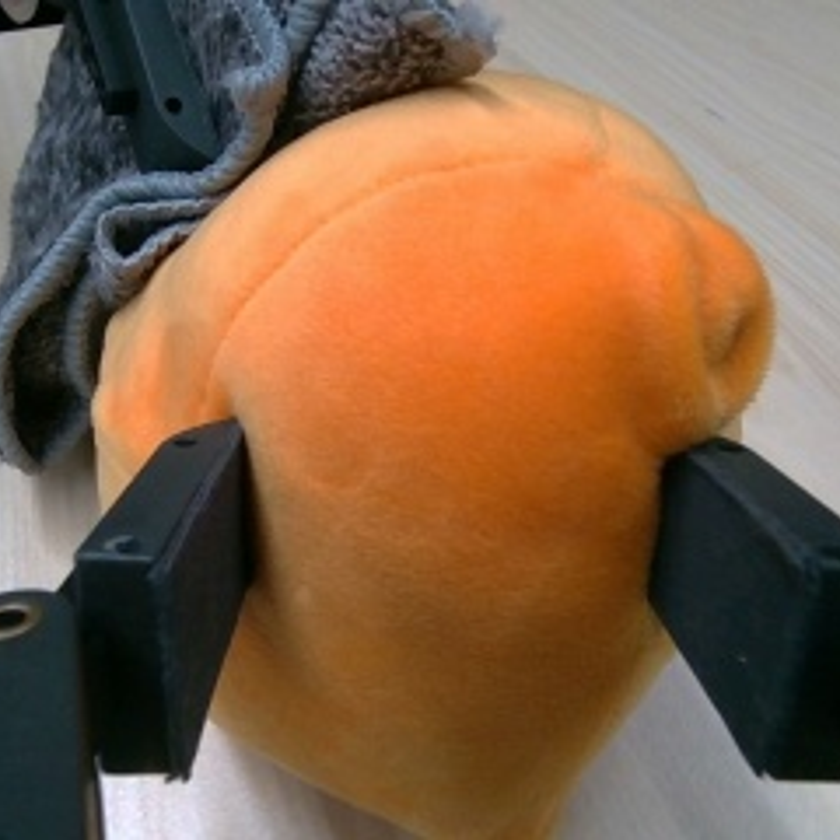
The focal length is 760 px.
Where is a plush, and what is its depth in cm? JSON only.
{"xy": [453, 435], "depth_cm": 8.1}
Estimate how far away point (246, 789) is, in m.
0.152
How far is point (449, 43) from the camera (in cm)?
9.6
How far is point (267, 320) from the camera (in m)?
0.087
